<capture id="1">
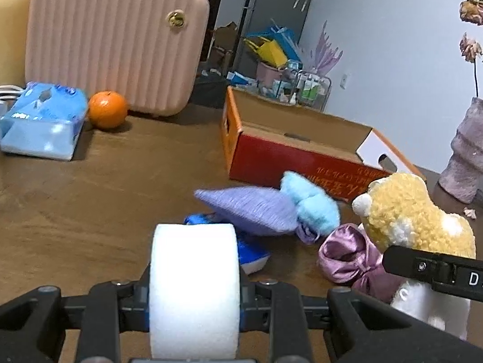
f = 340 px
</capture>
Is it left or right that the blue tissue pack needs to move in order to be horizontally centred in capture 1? Right.
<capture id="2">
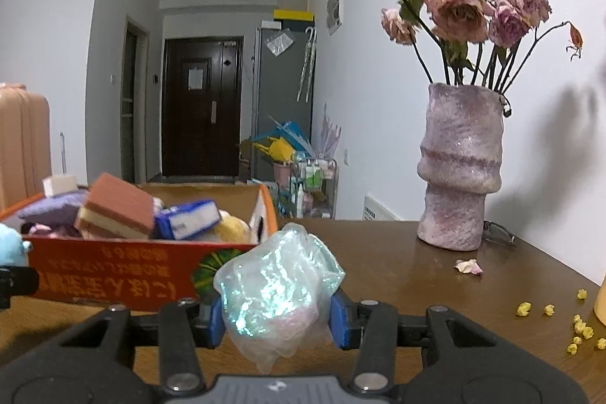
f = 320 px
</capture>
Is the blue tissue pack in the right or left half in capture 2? Left.
